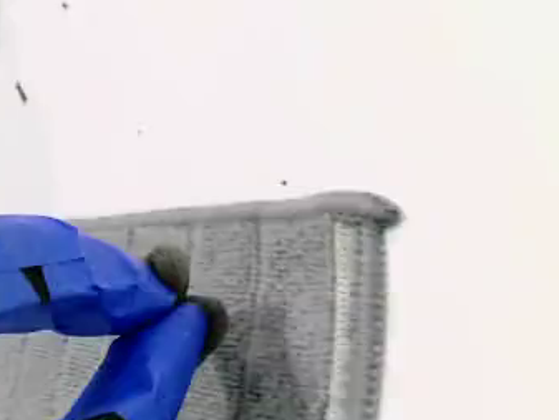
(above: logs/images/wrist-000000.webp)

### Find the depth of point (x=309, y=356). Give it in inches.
5.4 inches

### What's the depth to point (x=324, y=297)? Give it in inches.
5.5 inches

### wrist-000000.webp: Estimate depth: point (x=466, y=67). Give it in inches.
5.1 inches

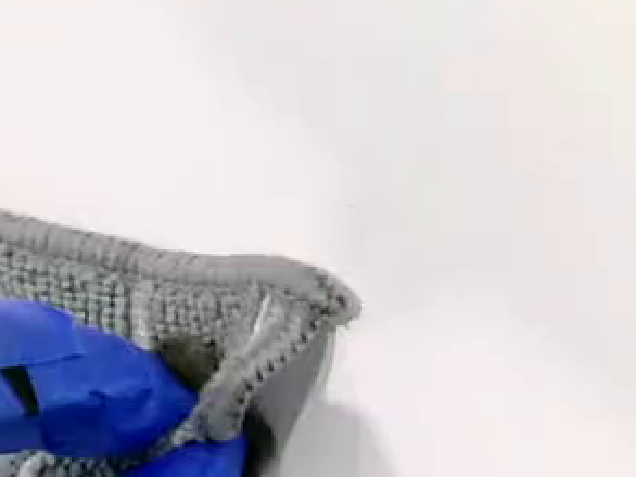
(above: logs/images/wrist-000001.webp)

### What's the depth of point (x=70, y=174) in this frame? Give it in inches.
5.7 inches

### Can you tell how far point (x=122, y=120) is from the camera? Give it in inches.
5.6 inches

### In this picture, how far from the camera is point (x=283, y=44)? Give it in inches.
5.2 inches

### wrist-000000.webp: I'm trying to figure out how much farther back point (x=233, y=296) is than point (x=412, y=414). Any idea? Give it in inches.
1.3 inches

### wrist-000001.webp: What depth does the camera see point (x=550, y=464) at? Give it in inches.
4.9 inches

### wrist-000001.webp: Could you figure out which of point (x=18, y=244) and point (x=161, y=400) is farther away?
Point (x=18, y=244)

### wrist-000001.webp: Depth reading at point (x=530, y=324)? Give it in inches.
4.9 inches

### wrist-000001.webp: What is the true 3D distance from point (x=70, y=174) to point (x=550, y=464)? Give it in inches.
3.1 inches

